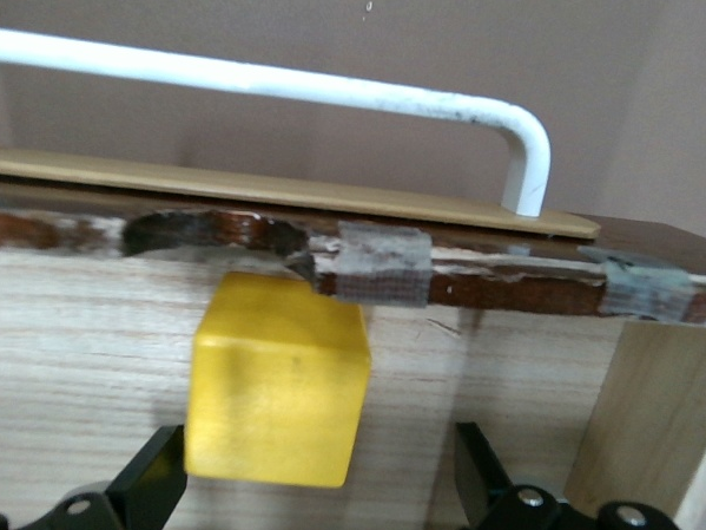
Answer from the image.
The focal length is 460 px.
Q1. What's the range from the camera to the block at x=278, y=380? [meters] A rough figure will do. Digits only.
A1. 0.13

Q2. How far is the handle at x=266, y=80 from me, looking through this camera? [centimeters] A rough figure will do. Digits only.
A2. 12

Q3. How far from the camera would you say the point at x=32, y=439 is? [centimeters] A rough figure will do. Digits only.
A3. 18

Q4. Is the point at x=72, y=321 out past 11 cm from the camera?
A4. yes

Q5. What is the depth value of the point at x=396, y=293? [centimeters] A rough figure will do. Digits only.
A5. 10

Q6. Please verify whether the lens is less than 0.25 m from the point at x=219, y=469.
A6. yes

